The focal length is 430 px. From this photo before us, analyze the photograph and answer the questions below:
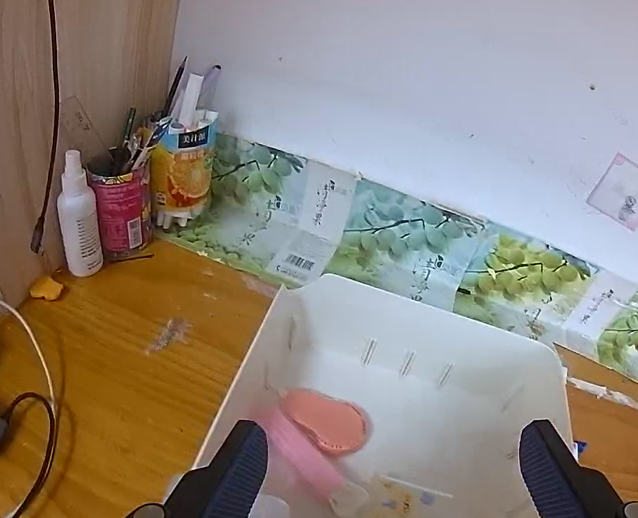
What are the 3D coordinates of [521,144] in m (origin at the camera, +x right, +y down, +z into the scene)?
(0.203, -0.124, 0.401)

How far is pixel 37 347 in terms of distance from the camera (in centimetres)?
31.3

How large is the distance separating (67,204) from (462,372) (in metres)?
0.408

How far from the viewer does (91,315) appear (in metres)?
0.381

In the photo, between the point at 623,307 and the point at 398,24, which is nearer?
the point at 398,24

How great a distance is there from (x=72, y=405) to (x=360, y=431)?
24.2 centimetres

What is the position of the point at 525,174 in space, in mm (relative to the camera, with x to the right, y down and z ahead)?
(214, -95, 414)

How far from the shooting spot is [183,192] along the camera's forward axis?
469mm

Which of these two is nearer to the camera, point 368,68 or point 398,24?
point 398,24

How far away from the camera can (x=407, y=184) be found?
0.468m

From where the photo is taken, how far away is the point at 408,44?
39.0cm

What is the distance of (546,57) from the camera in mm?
345

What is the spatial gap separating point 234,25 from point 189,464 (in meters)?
0.438

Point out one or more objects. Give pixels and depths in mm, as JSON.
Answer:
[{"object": "pink brush", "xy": [300, 457], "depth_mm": 284}, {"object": "pink heart-shaped case", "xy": [328, 418], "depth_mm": 321}]

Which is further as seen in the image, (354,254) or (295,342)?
(354,254)

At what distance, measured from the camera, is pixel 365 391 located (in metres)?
0.367

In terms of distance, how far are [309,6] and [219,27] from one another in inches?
4.33

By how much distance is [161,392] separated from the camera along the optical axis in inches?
13.08
